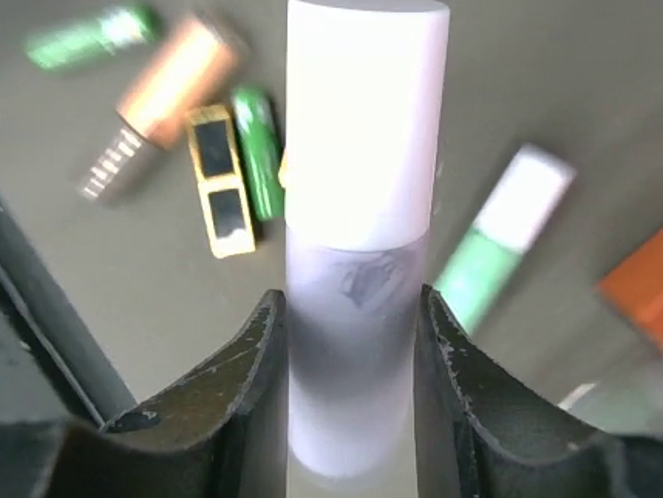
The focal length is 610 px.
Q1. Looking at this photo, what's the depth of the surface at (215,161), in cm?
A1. 32.2 cm

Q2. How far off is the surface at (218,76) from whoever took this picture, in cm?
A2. 31.5 cm

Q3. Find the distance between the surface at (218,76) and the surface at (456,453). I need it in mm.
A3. 276 mm

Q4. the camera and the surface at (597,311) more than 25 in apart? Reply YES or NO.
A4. NO

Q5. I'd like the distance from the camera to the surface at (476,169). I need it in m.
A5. 0.322 m

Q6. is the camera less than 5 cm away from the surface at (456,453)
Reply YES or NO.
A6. NO

